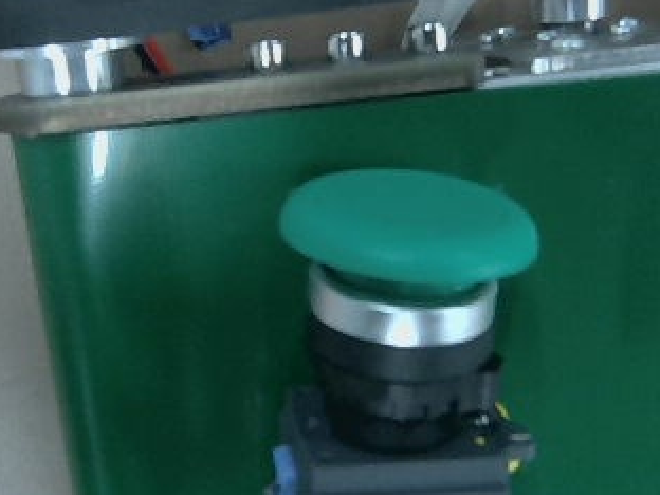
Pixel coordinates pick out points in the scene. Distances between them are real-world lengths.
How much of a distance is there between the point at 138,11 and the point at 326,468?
0.087 metres

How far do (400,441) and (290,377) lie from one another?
31 mm

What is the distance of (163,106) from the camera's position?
0.175 m

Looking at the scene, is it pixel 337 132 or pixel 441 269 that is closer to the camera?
pixel 441 269

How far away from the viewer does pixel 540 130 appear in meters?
0.184

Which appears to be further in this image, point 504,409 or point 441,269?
point 504,409

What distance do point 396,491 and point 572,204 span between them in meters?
0.064

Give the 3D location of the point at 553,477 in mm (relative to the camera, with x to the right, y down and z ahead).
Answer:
(46, 47, 205)

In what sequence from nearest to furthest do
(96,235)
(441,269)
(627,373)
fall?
(441,269), (96,235), (627,373)

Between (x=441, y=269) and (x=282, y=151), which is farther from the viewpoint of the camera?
(x=282, y=151)

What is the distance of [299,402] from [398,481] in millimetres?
24

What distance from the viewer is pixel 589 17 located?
203 millimetres

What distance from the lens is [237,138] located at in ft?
0.586

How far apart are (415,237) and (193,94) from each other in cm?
4.8

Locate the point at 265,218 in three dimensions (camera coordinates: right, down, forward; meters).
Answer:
(-0.012, -0.005, 0.184)

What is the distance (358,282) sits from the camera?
16.7 centimetres

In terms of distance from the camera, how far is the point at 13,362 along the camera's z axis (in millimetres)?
280

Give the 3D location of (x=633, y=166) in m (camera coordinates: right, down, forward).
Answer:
(0.058, -0.016, 0.188)

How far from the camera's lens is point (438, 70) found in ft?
0.586

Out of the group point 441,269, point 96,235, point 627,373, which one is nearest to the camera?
point 441,269

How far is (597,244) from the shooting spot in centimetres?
19.2

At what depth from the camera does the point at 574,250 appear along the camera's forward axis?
19.2 cm

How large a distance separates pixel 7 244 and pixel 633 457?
0.173m
